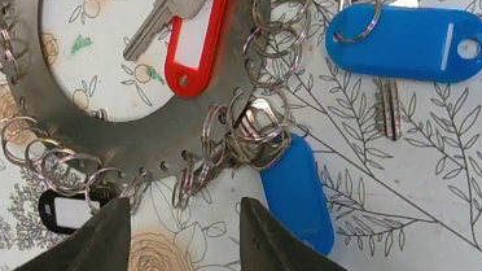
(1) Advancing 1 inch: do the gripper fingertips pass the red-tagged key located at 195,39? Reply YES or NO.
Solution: NO
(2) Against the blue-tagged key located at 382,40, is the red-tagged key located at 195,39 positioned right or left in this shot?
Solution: left
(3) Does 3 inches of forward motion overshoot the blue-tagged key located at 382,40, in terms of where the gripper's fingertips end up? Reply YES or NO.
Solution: YES
